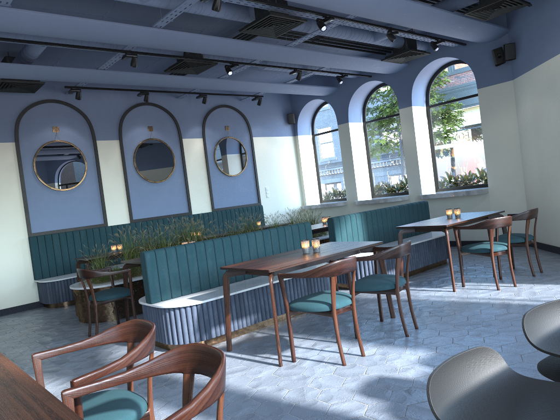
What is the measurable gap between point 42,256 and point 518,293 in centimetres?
692

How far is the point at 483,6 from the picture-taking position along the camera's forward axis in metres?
6.18

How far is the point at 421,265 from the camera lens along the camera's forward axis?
6.75m

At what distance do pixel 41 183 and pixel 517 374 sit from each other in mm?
8119

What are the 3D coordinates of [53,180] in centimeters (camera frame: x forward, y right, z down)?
(809, -377, -49)

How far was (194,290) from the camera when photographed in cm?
488

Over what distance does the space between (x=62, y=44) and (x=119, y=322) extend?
11.4 ft

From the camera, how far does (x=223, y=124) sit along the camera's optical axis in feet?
34.1

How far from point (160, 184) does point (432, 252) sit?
5.21 m

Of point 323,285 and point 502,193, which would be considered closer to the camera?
point 323,285

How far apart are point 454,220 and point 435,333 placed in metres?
2.13

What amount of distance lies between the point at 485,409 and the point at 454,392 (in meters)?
0.08

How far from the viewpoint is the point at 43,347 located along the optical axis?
5.26 meters

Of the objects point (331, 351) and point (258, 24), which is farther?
point (258, 24)

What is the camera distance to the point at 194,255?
4.90 metres

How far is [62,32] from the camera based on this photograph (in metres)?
5.31

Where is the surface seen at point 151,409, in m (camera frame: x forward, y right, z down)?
(2.25, -0.60, 0.93)

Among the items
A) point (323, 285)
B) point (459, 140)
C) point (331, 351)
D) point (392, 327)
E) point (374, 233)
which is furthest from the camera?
point (459, 140)

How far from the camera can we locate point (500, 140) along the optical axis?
7.99 m

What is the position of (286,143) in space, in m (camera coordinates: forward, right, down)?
(11.51, 0.16, -1.59)

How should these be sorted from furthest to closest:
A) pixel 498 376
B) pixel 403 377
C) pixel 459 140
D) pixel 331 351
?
1. pixel 459 140
2. pixel 331 351
3. pixel 403 377
4. pixel 498 376

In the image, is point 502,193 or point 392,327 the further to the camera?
point 502,193

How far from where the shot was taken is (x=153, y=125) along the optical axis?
9318 mm
